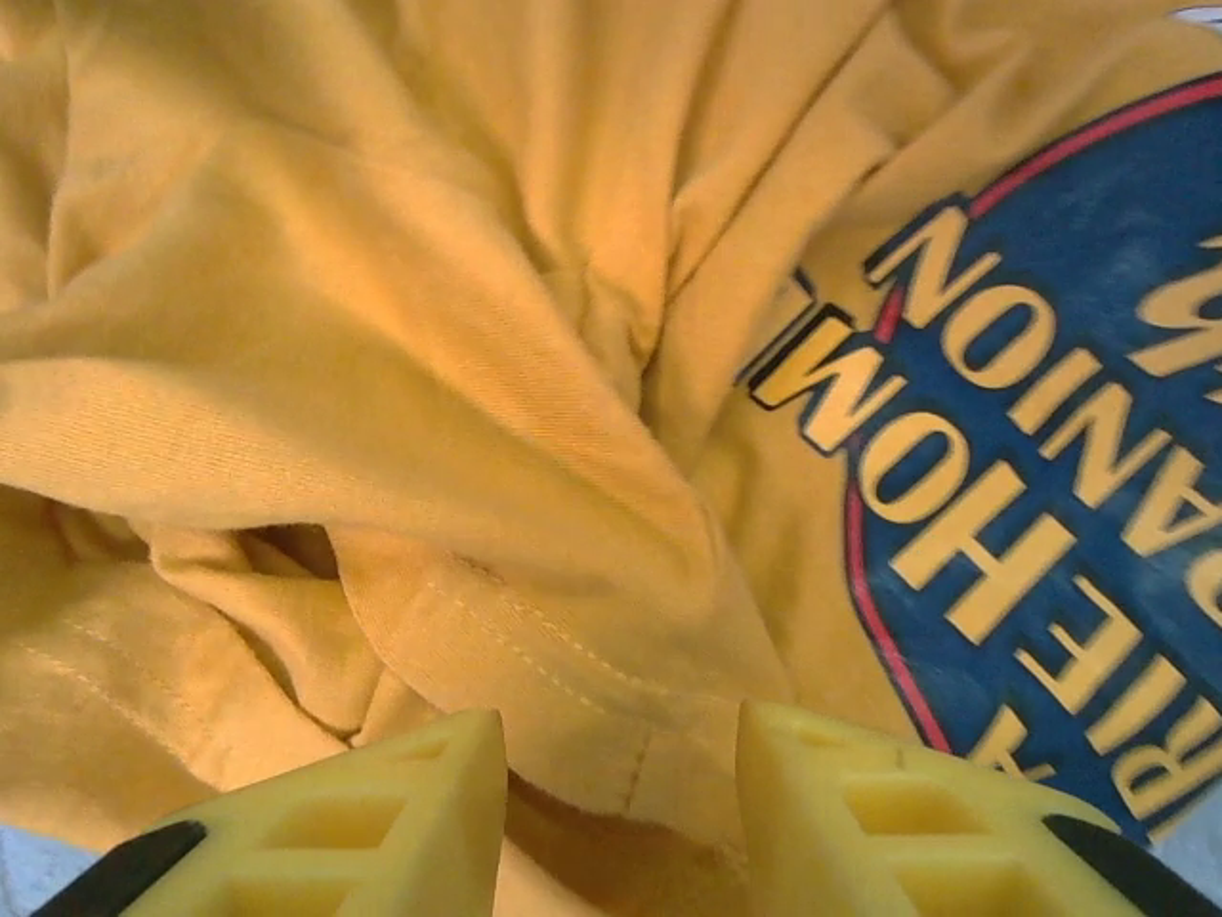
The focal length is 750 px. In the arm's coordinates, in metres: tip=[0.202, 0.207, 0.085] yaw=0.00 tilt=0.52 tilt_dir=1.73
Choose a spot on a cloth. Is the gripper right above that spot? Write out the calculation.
Cloth: pixel (613, 516)
Spot straight below the gripper: (634, 695)
Gap right in the image ≈ -0.003 m
Gap up in the image ≈ 0.028 m
Image right, in the arm's axes = (cos(yaw), sin(yaw)) = (cos(0.00), sin(0.00)) = (1.000, 0.000)
Image up, in the arm's axes = (-sin(yaw), cos(yaw)) = (0.000, 1.000)
Move = gap right · image right + gap up · image up = -0.003 · (1.000, 0.000) + 0.028 · (0.000, 1.000) = (-0.003, 0.028) m
Goal = tip + move = (0.202, 0.207) + (-0.003, 0.028) = (0.199, 0.235) m
Length of the move = √((-0.003)² + 0.028²) = 0.028 m
Lined up (within 0.02 m)? 0.028 ≥ 0.02, so no
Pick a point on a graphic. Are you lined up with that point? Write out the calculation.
Graphic: pixel (1024, 409)
Spot straight below the gripper: (634, 695)
Gap right in the image ≈ 0.075 m
Gap up in the image ≈ 0.047 m
Image right, in the arm's axes = (cos(yaw), sin(yaw)) = (cos(0.00), sin(0.00)) = (1.000, 0.000)
Image up, in the arm's axes = (-sin(yaw), cos(yaw)) = (0.000, 1.000)
Move = gap right · image right + gap up · image up = 0.075 · (1.000, 0.000) + 0.047 · (0.000, 1.000) = (0.075, 0.047) m
Goal = tip + move = (0.202, 0.207) + (0.075, 0.047) = (0.277, 0.254) m
Length of the move = √(0.075² + 0.047²) = 0.089 m
Lined up (within 0.02 m)? 0.089 ≥ 0.02, so no
